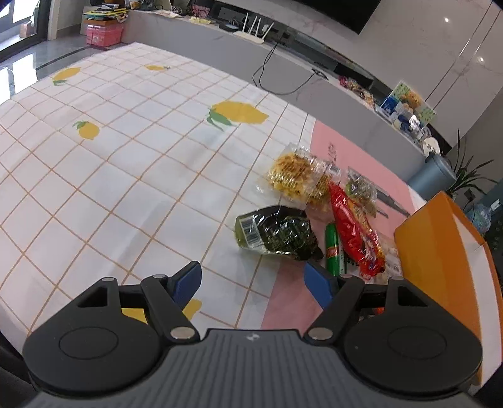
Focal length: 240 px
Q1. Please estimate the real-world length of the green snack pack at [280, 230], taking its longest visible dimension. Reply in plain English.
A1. Maybe 8 cm.

